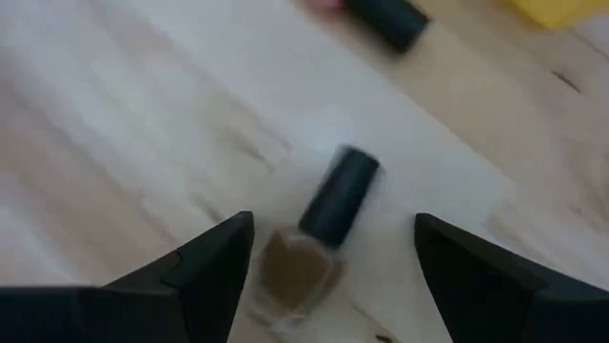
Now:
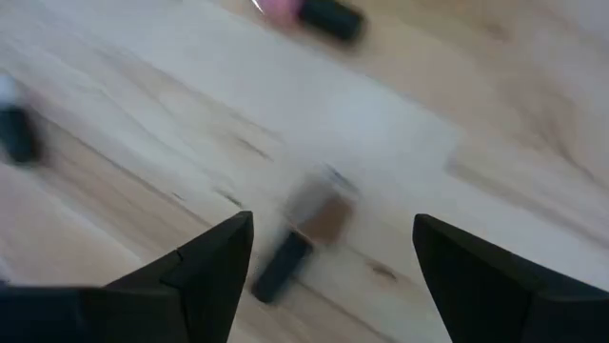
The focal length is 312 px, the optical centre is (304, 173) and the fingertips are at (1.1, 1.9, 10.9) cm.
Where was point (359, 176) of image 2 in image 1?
[378, 214]
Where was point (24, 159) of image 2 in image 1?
out of view
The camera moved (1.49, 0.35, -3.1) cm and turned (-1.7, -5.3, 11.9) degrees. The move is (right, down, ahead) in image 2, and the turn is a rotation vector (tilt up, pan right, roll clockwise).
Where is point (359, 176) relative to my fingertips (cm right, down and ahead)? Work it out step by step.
In image 1: (378, 214)
Lens distortion: small
With the camera's turn undone = (378, 214) rotated by (1.7, 5.3, -11.9) degrees = (415, 186)
Disparity in x = 415 - 359 = 56 px
Pixels from centre = 415 - 304 = 111 px
Depth = (focal length * move right - pixels from centre * move ahead) / disparity = (312 * 1.49 - 111 * (-3.1)) / 56 = (464.88 - (-344.1)) / 56 = 808.98 / 56 = 14.4 cm
Right of the camera = (x - centre x) * depth / focal length = (359 - 304) * 14.4 / 312 = 2.5 cm
Down from the camera = (y - centre y) * depth / focal length = (176 - 173) * 14.4 / 312 = 0.1 cm
From the fingertips = (right, down, depth) - fingertips = (2.5, 0.1, 14.4) - (1.1, 1.9, 10.9) = (1.4, -1.8, 3.5) cm
Is that point where the fingertips would close? no
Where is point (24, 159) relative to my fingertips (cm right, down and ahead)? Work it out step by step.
In image 1: out of view, so can't triangulate
Depth by eye: about 16.2 cm
Right of the camera: about -14.8 cm
Down from the camera: about -0.7 cm
From the fingertips = (right, down, depth) - fingertips = (-14.8, -0.7, 16.2) - (1.1, 1.9, 10.9) = (-15.9, -2.6, 5.3) cm
Is that point where the fingertips would close? no
